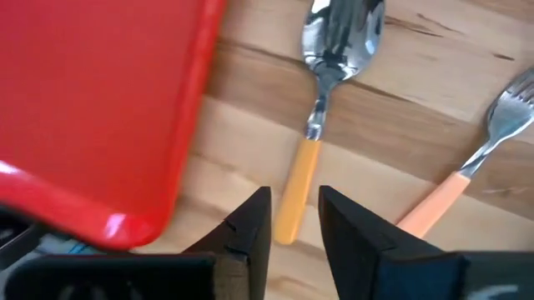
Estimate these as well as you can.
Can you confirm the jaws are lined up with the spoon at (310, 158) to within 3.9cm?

Yes.

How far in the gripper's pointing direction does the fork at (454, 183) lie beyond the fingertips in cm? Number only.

6.8

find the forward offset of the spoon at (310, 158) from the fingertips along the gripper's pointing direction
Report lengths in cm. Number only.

8.5

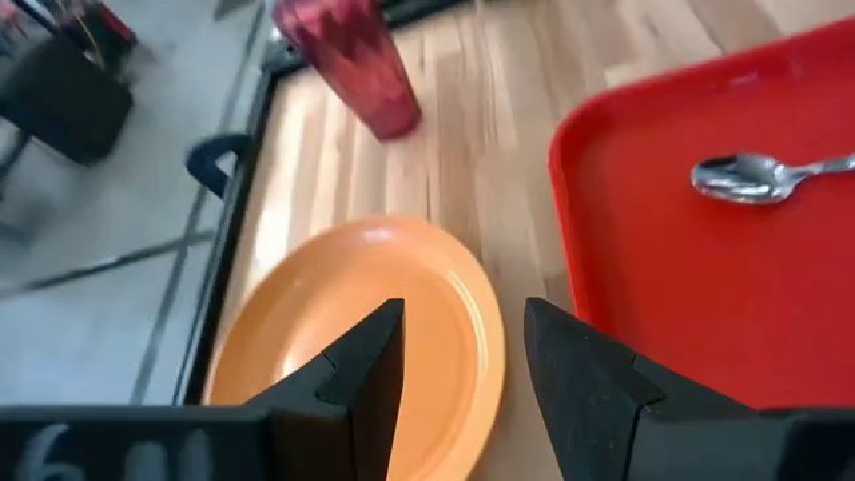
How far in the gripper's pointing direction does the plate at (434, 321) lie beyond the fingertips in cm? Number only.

20.5

